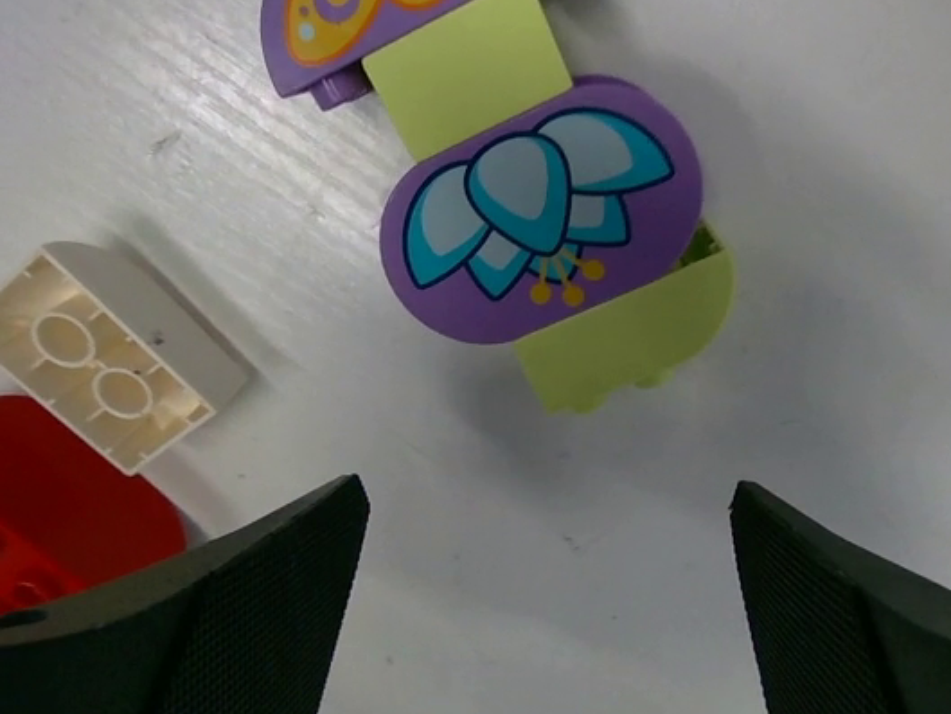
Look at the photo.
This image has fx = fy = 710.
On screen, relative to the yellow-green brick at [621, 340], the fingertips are lower.
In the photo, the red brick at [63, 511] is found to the left of the gripper.
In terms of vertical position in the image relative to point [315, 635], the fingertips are further up.
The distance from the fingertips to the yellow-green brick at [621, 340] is 0.036 meters.
